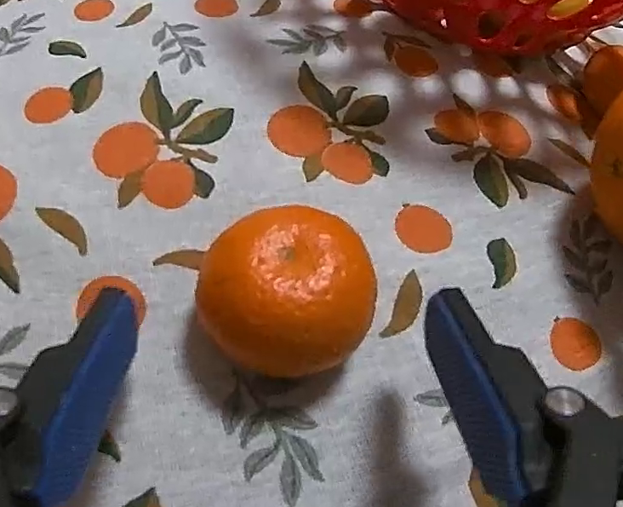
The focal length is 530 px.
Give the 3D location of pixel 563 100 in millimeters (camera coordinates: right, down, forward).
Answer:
(127, -71, 232)

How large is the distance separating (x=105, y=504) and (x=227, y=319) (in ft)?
0.198

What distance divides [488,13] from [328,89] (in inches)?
3.06

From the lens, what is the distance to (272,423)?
0.136 m

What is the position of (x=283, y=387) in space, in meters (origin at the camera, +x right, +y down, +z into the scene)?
(-0.007, 0.037, 0.142)

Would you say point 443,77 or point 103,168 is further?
point 443,77

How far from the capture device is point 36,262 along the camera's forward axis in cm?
14.8

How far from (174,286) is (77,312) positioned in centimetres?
3.0

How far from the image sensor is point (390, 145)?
19.7cm

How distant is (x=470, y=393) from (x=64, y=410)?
7.1 centimetres

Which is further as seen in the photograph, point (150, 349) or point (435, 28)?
point (435, 28)

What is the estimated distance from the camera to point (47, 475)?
0.219 feet

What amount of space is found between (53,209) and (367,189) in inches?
4.28

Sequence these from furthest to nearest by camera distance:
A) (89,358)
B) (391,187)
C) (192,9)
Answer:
(192,9)
(391,187)
(89,358)

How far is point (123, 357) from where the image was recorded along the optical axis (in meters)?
0.110

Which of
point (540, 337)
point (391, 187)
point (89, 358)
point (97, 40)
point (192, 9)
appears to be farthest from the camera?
point (192, 9)

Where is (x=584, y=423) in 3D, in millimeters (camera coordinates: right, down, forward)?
(43, 29, 73)

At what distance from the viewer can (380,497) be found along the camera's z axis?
0.129m

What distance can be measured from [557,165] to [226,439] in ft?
0.554

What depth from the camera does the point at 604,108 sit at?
22.0cm

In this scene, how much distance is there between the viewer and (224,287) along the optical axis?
12.1cm

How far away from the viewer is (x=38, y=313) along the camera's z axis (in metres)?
0.140
